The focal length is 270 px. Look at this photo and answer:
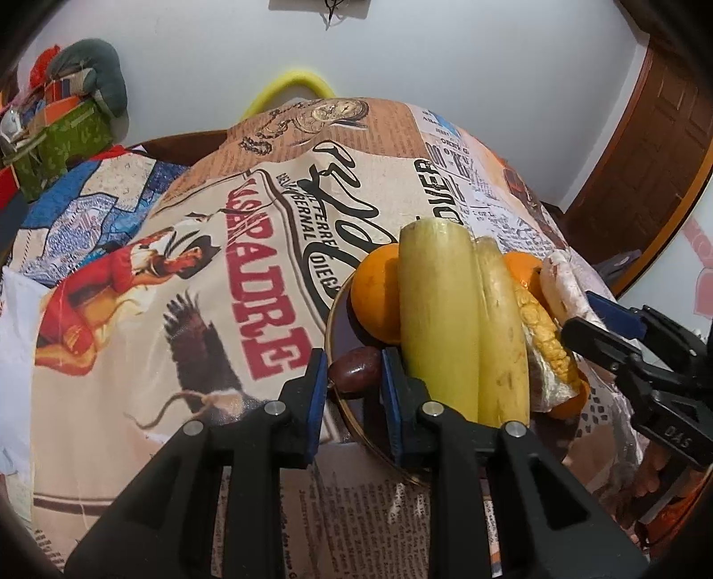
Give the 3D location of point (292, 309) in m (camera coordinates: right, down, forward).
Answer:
(-0.041, 0.014, 0.167)

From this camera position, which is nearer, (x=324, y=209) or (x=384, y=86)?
(x=324, y=209)

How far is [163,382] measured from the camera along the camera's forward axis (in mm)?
108

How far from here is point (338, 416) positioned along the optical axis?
0.126 m

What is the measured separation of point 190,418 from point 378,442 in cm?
9.0

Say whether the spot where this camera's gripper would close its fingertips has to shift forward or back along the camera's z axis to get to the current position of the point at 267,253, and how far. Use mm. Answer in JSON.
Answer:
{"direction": "forward", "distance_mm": 51}

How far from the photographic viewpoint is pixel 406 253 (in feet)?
0.377

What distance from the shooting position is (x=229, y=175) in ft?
1.047

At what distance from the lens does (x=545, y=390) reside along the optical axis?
0.123 m

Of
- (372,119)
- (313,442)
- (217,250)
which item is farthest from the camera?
(372,119)

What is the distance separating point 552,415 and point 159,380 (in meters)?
0.234

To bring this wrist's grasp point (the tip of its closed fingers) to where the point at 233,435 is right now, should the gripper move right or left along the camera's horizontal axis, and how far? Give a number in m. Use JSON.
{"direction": "left", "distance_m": 0.038}

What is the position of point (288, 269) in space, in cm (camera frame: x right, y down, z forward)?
(-4.8, -1.3, 18.7)

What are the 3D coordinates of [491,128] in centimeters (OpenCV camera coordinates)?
(77.3, -92.3, 125.1)

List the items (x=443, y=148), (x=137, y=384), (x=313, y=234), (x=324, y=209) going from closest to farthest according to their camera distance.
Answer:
1. (x=137, y=384)
2. (x=313, y=234)
3. (x=324, y=209)
4. (x=443, y=148)

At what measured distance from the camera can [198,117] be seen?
949mm

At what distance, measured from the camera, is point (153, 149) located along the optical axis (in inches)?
20.57

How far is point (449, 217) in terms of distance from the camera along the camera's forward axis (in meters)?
0.294

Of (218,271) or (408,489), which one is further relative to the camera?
(218,271)

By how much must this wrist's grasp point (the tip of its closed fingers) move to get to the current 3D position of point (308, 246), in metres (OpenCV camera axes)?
(-0.038, -0.067, 0.079)

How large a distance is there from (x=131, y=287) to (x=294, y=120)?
1.232 feet

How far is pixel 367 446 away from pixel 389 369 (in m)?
0.050

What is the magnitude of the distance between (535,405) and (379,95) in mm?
1360

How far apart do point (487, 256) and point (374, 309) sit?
65 millimetres

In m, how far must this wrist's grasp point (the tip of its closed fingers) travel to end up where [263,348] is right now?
0.051

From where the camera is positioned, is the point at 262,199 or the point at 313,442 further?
the point at 262,199

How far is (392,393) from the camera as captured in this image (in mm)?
90
